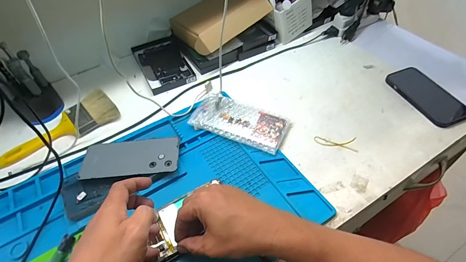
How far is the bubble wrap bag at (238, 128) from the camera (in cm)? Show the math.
Edges: (196, 108), (284, 137)
True size ~ 17.4 cm
Apparent size = sqrt((284 - 196)**2 + (137 - 108)**2) = 93 px
Focal length ~ 280 px
Depth = focal length * true size / apparent size = 280 * 17.4 / 93 = 52.4 cm
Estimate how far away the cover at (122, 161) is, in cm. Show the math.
Edges: (82, 161), (179, 153)
True size ~ 16.3 cm
Apparent size = sqrt((179 - 82)**2 + (161 - 153)**2) = 97 px
Depth = focal length * true size / apparent size = 280 * 16.3 / 97 = 47.1 cm
